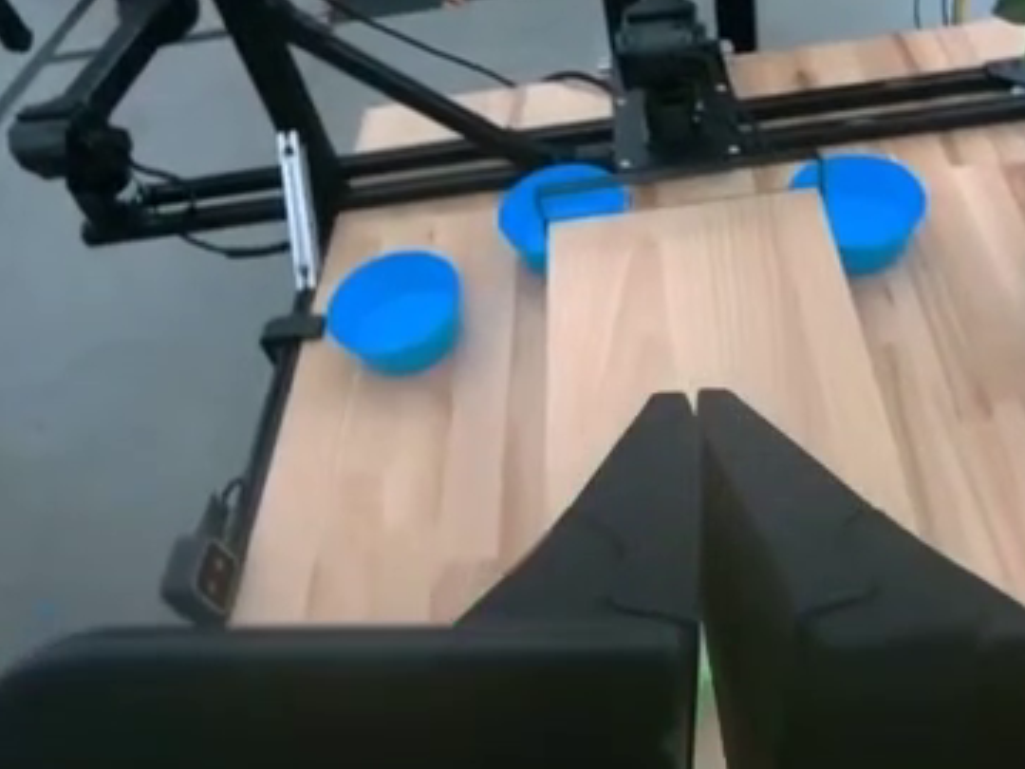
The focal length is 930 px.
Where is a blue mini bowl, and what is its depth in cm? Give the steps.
Pixel: (519, 220)
Edges: (510, 244), (605, 171)
Size in the image = √((605 - 510)² + (244 - 171)²) = 120 px
True size ≈ 11.2 cm
Depth = focal length · true size / size in the image = 930 · 11.2 / 120 = 86.8 cm
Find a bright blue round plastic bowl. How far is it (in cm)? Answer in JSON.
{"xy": [394, 309], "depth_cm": 82.5}
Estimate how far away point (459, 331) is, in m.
0.81
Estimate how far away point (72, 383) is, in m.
2.02
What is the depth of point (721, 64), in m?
0.94
